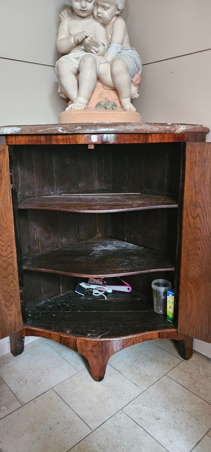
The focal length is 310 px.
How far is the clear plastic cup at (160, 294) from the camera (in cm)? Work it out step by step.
Opposite edges: (161, 278), (161, 314)
Physical size: about 18.3 cm
Apparent size = 314 - 278 = 36 px
Distance from the camera = focal length * physical size / apparent size = 310 * 18.3 / 36 = 157.6 cm
